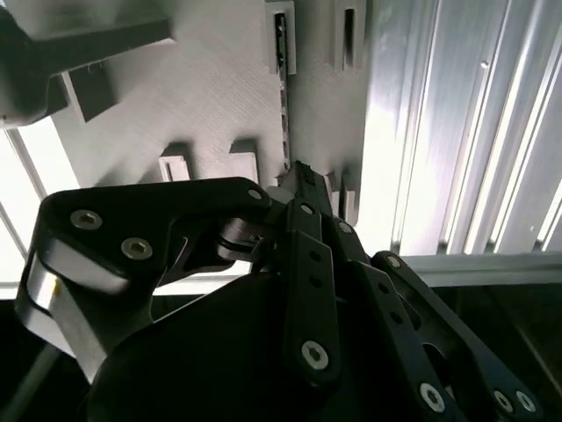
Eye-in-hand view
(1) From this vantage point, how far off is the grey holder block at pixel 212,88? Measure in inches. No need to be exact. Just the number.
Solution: 9
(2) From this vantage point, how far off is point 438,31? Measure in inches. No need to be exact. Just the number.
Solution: 8
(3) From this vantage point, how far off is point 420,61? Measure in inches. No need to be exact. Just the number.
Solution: 8
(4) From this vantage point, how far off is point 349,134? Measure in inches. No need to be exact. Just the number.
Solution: 9
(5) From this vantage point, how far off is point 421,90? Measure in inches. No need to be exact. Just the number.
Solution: 9
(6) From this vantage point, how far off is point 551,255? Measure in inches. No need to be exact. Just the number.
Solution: 11
